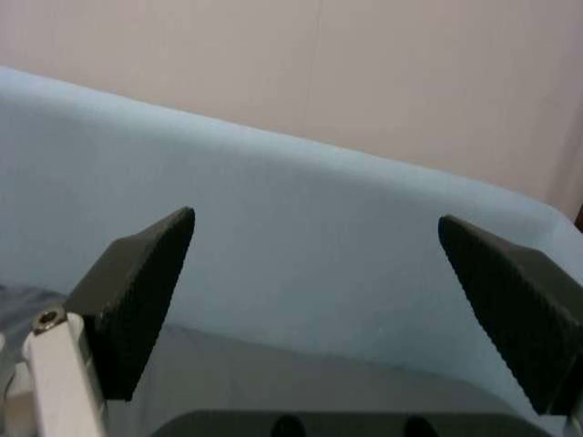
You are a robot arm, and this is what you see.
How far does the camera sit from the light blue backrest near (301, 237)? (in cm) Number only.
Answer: 36.3
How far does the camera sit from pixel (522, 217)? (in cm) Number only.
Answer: 36.4
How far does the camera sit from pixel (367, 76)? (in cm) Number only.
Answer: 66.0
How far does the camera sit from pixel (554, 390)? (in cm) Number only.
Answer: 7.4
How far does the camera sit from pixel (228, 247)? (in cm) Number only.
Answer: 36.8
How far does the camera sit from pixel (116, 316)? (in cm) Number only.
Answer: 7.1
